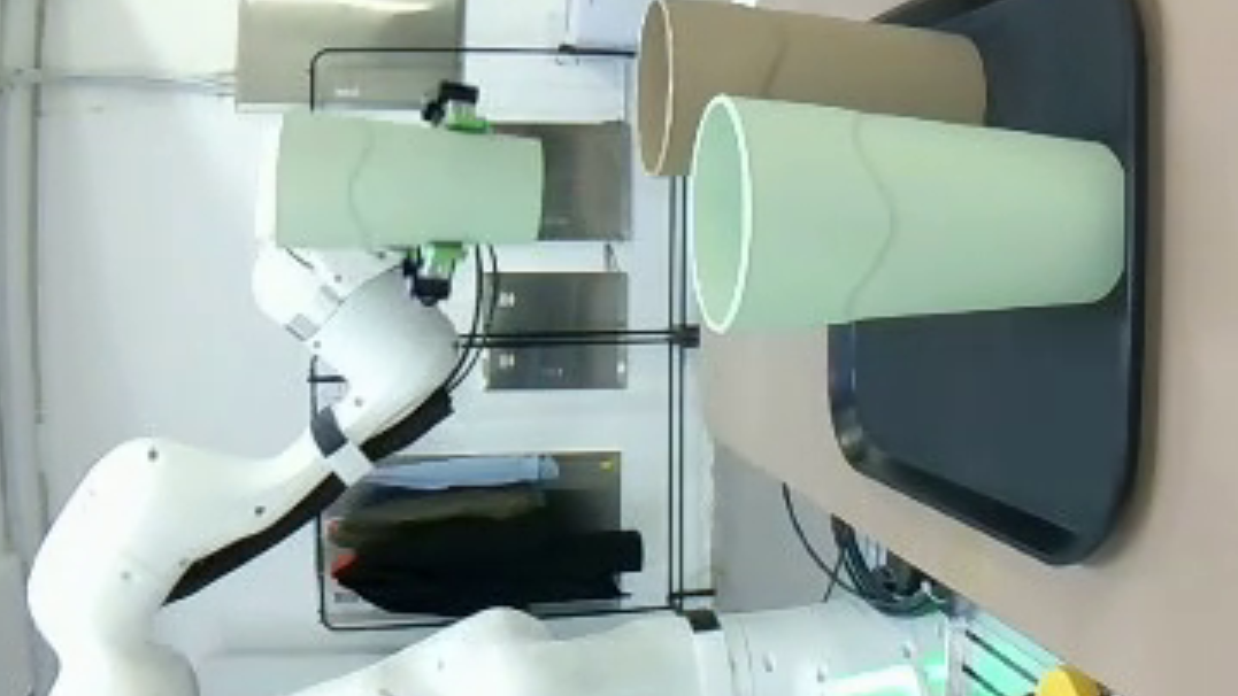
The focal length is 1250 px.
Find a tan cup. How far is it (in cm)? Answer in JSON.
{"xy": [705, 49], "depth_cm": 53.8}
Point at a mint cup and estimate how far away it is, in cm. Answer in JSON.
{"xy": [836, 215], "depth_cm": 42.4}
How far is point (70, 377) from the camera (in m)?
3.937
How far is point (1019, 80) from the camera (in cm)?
54.6
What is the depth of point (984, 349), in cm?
59.5
